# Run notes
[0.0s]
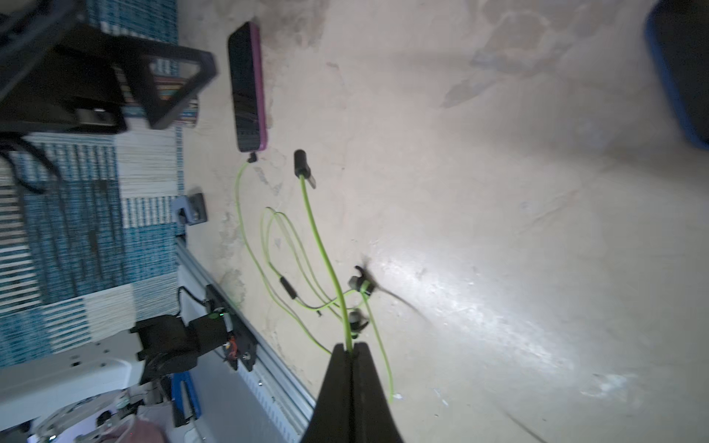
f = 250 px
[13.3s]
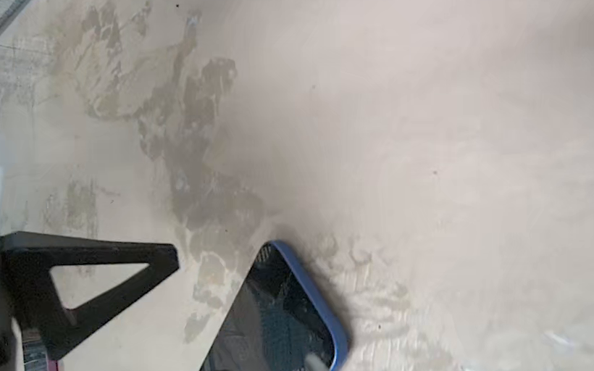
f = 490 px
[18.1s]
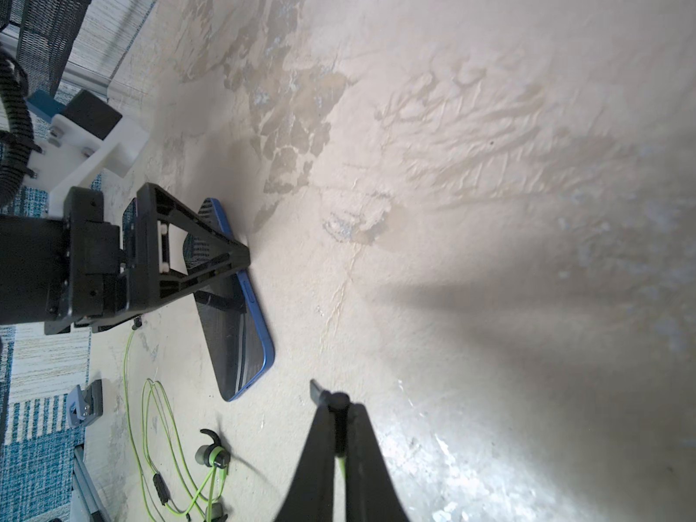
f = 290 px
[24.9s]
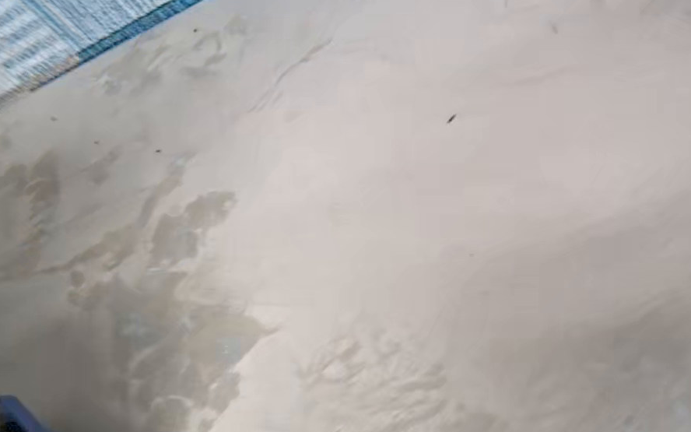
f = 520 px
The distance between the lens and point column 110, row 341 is 32.5 centimeters.
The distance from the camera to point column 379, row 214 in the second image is 22.1 centimeters.
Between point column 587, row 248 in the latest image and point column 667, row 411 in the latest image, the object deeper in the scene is point column 587, row 248 in the latest image.
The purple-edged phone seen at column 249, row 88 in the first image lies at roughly 34.0 centimeters from the camera.
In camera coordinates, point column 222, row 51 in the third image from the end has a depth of 31.5 centimeters.
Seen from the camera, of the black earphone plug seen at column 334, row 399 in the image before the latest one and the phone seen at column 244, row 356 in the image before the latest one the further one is the phone.
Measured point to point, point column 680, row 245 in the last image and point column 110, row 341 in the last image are 30.4 centimeters apart.
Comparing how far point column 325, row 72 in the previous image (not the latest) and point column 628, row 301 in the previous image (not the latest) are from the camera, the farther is point column 325, row 72 in the previous image (not the latest).
